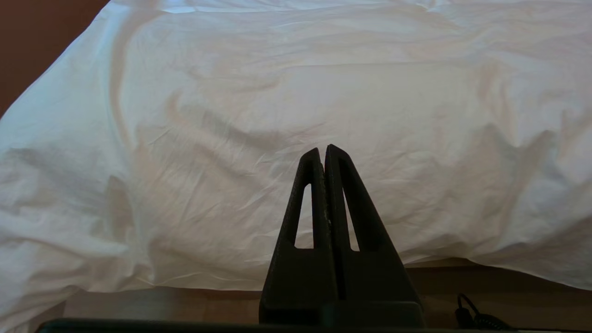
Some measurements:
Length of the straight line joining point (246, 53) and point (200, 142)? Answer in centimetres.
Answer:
17 centimetres
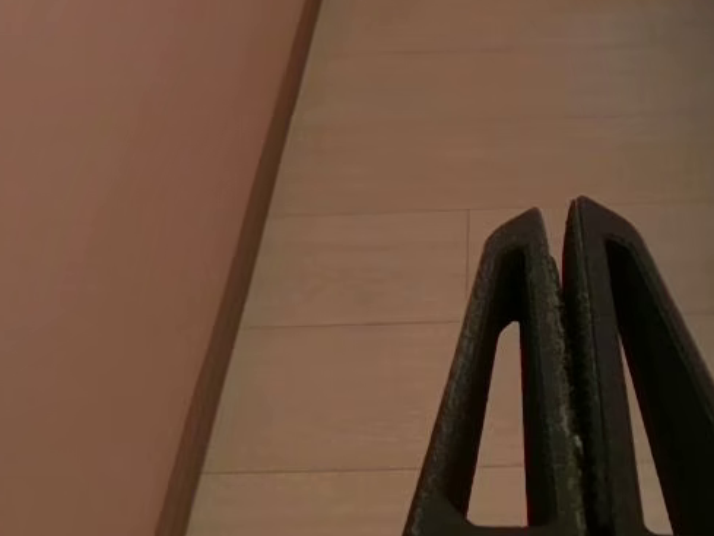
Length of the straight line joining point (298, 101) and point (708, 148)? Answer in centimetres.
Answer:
60 centimetres
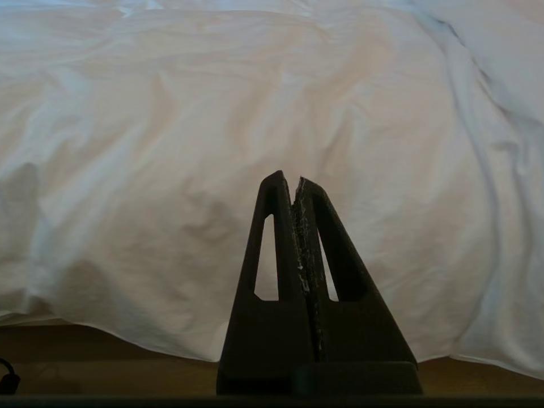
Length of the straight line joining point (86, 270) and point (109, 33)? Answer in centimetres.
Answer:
35 centimetres
